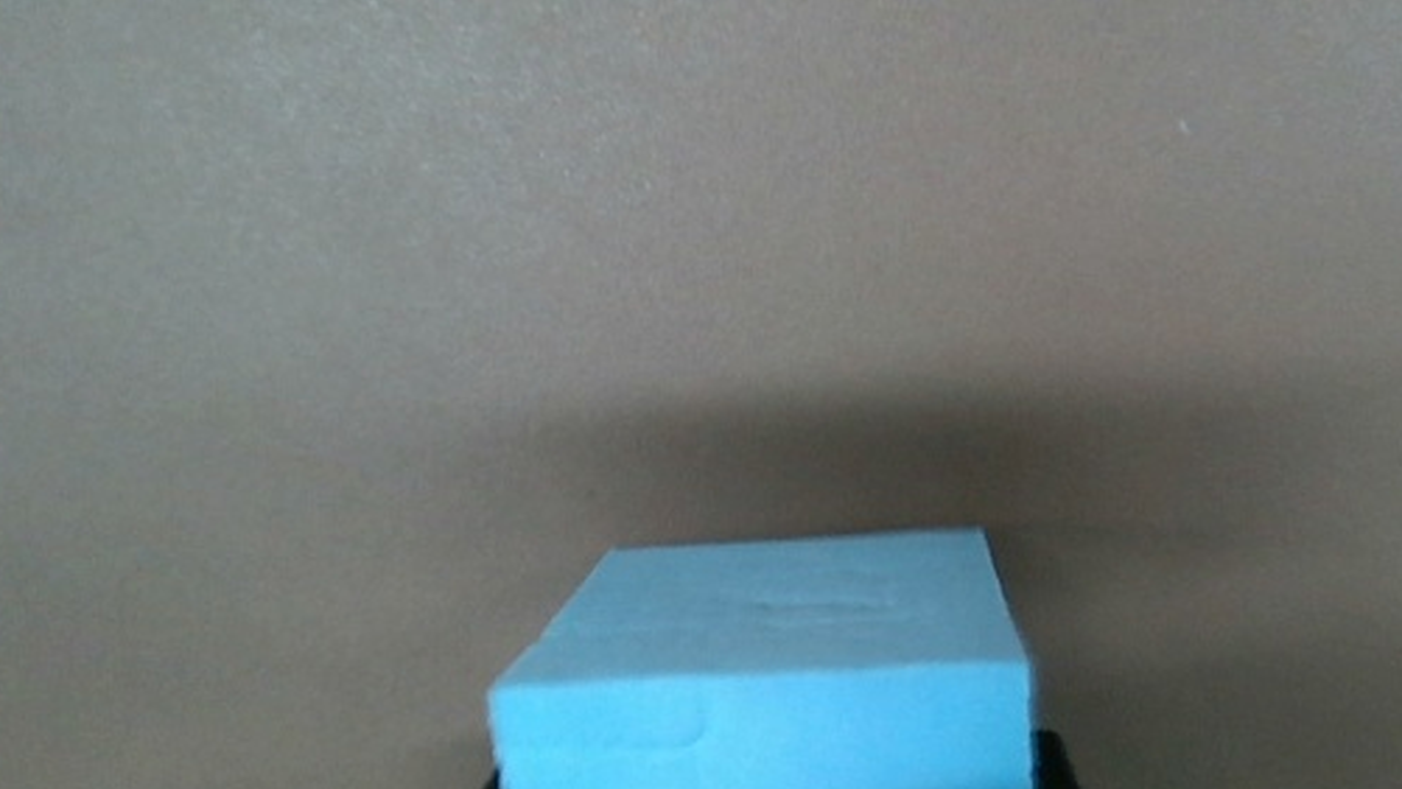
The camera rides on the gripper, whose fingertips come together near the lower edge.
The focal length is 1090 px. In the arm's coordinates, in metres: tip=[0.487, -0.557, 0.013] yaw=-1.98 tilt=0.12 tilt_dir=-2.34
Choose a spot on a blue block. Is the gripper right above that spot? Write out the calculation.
Blue block: at (765, 748)
Where the gripper would land: (794, 777)
Offset right in the picture ≈ -0.004 m
Offset up in the picture ≈ 0.025 m
Picture right, in the arm's axes = (cos(yaw), sin(yaw)) = (cos(-1.98), sin(-1.98)) = (-0.398, -0.917)
Picture up, in the arm's axes = (-sin(yaw), cos(yaw)) = (0.917, -0.398)
Move = offset right · picture right + offset up · picture up = -0.004 · (-0.398, -0.917) + 0.025 · (0.917, -0.398) = (0.025, -0.006) m
Target = tip + move = (0.487, -0.557) + (0.025, -0.006) = (0.512, -0.563) m
Length of the move = √(0.025² + (-0.006)²) = 0.026 m
Lined up (within 0.02 m)? 0.026 ≥ 0.02, so no
